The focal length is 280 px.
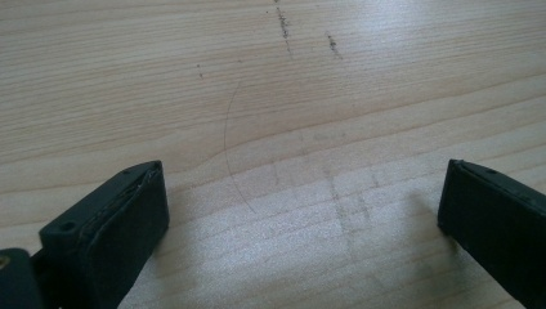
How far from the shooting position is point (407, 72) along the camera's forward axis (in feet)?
0.415

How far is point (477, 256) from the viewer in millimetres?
72

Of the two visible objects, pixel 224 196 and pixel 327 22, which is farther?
pixel 327 22

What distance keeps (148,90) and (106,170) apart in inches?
1.54

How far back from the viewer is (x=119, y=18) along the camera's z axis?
0.470 feet

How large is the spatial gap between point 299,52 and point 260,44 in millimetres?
19

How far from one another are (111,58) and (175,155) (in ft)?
0.209

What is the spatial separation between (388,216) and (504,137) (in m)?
0.062

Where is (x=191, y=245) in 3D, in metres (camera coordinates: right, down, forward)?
(-0.028, 0.031, 0.094)

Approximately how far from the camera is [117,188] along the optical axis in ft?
0.227

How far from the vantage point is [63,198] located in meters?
0.102

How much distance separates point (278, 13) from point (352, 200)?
4.03 inches

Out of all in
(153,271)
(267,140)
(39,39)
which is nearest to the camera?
(153,271)

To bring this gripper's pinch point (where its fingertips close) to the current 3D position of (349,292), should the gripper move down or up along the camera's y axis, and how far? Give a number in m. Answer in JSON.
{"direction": "down", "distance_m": 0.036}

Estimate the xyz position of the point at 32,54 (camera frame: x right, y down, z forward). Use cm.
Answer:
(-11.5, -4.8, 13.3)

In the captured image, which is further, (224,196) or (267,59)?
(267,59)

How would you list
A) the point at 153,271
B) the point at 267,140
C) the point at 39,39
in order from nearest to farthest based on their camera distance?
the point at 153,271, the point at 267,140, the point at 39,39

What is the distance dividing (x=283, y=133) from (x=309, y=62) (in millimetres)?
40

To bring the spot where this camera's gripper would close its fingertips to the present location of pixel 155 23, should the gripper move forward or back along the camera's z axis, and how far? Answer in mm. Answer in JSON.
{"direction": "forward", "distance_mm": 28}

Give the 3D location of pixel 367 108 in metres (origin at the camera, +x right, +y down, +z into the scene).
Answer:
(0.040, -0.019, 0.118)

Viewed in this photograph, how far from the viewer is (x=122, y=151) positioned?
0.110m

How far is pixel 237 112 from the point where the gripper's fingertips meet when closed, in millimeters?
35

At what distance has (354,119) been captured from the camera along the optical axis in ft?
0.380

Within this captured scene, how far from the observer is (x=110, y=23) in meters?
0.141

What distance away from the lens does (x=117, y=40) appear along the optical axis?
136mm

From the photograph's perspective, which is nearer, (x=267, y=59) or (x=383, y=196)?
(x=383, y=196)

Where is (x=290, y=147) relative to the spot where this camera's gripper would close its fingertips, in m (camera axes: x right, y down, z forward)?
(-0.003, -0.010, -0.003)
